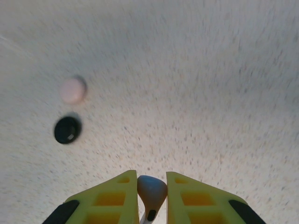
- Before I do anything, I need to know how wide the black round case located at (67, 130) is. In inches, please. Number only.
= 1.8
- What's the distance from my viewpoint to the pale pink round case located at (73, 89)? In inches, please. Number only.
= 12.5
